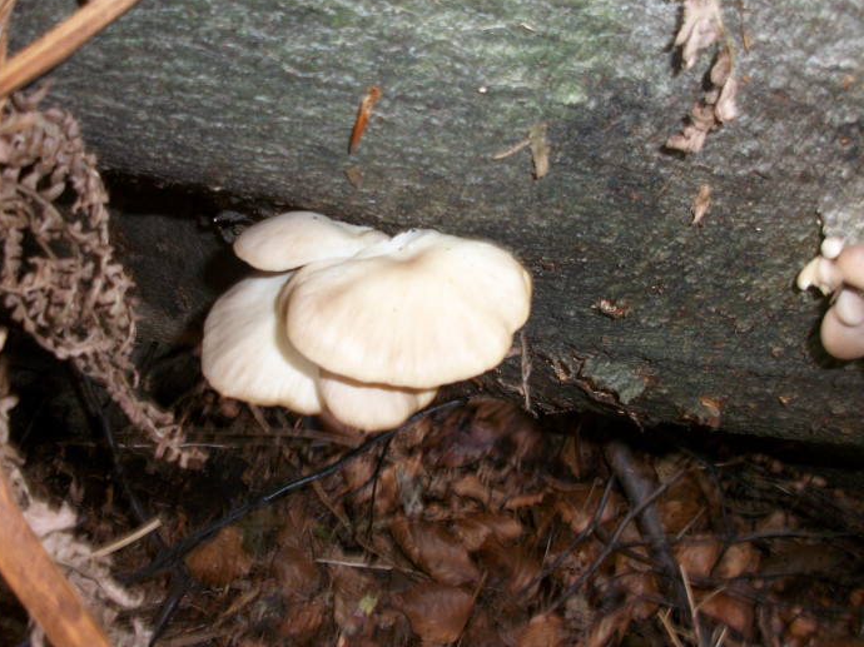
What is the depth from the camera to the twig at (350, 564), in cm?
64.6
